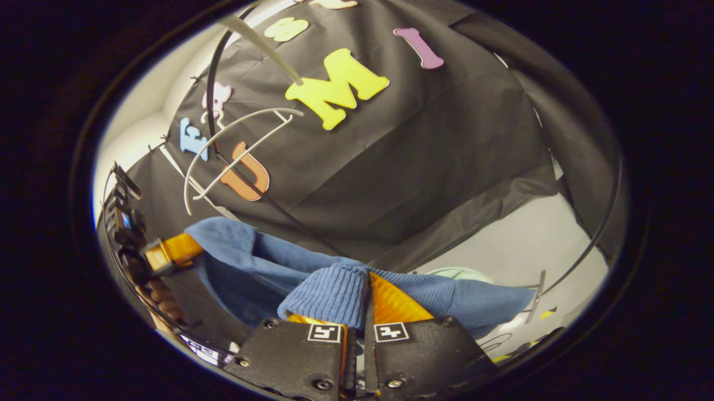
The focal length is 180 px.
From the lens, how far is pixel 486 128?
0.61 m

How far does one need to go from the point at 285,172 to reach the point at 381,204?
0.51 metres

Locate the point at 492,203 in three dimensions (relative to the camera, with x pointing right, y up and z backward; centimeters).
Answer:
(86.8, 0.5, -92.1)

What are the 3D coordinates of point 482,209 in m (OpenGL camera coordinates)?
(0.818, -0.036, -0.969)

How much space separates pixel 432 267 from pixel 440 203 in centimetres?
52.4

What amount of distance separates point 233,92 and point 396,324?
40.59 inches

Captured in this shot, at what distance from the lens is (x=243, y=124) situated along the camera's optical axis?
2.079ft

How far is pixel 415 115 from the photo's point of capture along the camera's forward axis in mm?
627

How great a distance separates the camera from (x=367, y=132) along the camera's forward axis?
2.239 feet

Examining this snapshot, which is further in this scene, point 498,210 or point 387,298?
point 498,210

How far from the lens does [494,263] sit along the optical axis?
2.613ft

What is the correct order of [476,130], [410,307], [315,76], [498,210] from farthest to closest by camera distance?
[498,210]
[476,130]
[315,76]
[410,307]

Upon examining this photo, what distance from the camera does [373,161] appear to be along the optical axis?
0.77 metres

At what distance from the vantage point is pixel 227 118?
60.0 cm

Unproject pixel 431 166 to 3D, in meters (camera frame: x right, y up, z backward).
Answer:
(0.357, 0.212, -0.806)

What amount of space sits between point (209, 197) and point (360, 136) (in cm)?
91.5

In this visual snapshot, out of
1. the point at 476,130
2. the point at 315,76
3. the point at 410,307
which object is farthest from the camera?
the point at 476,130

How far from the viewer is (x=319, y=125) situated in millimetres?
666

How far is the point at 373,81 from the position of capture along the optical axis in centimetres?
53.8

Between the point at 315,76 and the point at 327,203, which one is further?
the point at 327,203

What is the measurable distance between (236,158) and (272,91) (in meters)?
0.42

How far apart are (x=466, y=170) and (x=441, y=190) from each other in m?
0.20
